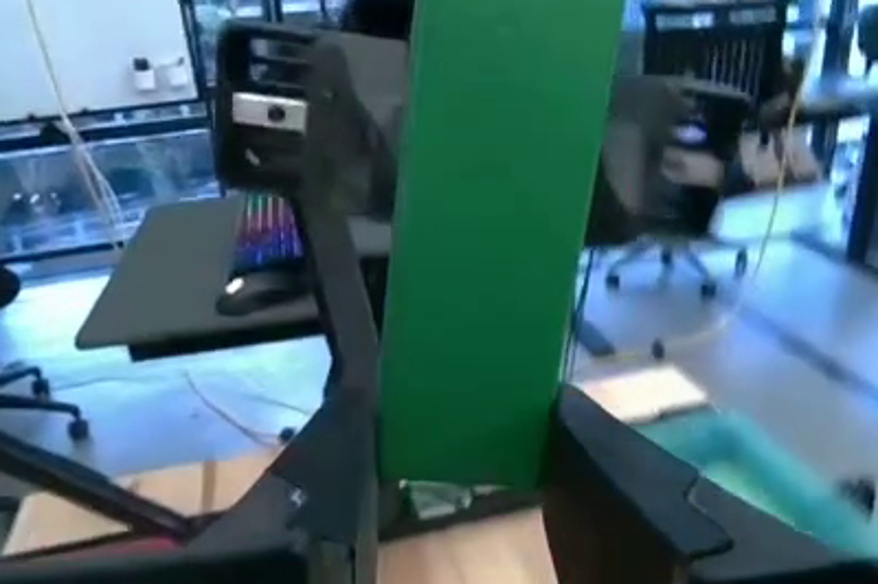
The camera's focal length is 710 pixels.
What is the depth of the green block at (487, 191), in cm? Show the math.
Physical size ≈ 2.2 cm
Opposite edges: (401, 182), (589, 202)
Size in the image = √((589 − 401)² + (202 − 182)²) = 189 px
Distance = focal length × physical size / size in the image = 710 × 2.2 / 189 = 8.3 cm
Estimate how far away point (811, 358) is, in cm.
258.9
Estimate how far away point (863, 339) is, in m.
2.688
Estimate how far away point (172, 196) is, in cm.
318.5
